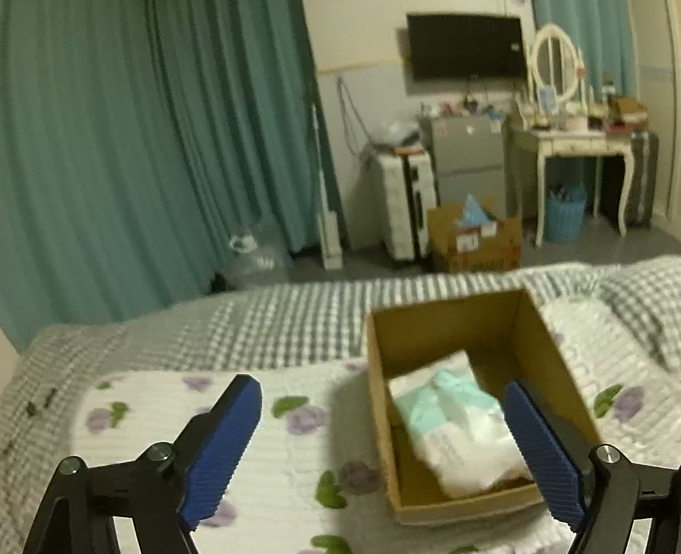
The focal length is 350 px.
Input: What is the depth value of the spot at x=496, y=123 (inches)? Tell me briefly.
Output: About 62.4 inches from the camera.
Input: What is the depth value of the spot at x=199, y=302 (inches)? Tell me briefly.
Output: About 25.4 inches from the camera.
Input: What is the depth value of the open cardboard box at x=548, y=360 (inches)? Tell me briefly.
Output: About 12.0 inches from the camera.
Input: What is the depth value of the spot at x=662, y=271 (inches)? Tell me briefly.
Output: About 13.6 inches from the camera.
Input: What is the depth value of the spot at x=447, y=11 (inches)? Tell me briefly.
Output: About 61.7 inches from the camera.
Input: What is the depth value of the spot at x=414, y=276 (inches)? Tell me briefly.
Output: About 74.0 inches from the camera.
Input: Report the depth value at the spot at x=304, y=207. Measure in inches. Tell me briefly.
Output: Estimated at 87.7 inches.
